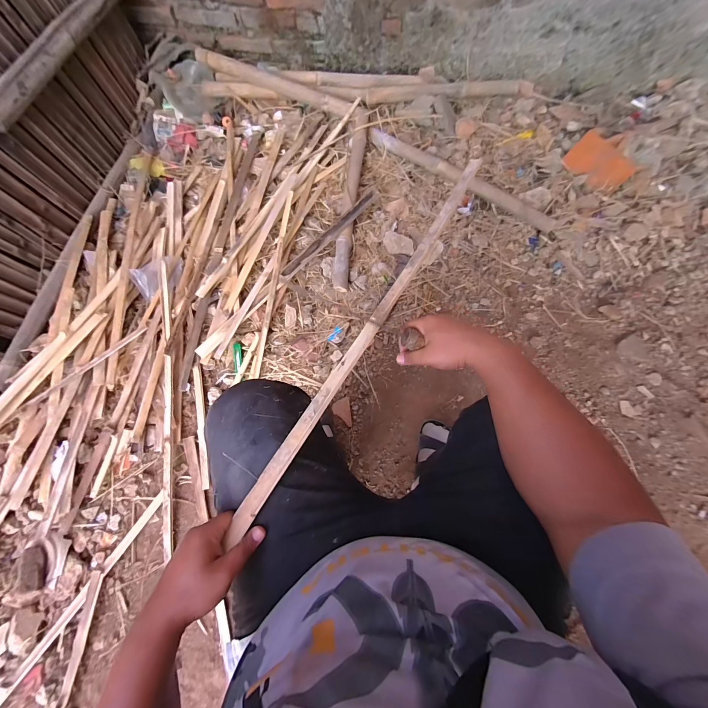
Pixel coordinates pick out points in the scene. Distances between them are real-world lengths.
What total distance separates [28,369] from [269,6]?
1401 mm

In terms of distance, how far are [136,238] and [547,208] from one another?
4.256ft

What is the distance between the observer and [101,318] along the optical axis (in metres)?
0.845

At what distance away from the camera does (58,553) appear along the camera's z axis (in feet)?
2.385

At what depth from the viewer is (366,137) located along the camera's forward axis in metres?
1.010

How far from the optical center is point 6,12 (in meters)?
0.757

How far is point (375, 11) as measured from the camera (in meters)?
1.011

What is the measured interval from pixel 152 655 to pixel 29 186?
120.7 cm

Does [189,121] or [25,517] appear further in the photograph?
[189,121]

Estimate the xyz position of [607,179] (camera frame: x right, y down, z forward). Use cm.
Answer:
(82.3, -56.7, 96.5)

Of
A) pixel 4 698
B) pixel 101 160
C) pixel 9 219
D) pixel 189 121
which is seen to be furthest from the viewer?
pixel 189 121

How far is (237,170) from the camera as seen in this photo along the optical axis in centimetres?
104.7

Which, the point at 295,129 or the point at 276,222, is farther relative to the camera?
the point at 295,129

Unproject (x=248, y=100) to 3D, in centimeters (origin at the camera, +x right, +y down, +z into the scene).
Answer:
(-40.6, -97.2, 114.0)

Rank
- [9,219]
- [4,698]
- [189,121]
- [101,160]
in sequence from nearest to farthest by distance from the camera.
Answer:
1. [4,698]
2. [9,219]
3. [101,160]
4. [189,121]

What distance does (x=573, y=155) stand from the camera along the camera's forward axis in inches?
41.24

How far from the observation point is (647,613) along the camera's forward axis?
22.0 cm

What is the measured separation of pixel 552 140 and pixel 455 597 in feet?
4.518

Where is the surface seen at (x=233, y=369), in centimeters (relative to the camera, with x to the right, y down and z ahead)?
(-35.5, 4.6, 87.6)

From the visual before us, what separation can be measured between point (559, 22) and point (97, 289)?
175.1 centimetres

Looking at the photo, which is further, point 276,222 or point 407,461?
point 276,222

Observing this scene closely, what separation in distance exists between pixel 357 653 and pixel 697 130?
6.091 feet

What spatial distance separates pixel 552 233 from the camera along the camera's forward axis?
92.8 centimetres
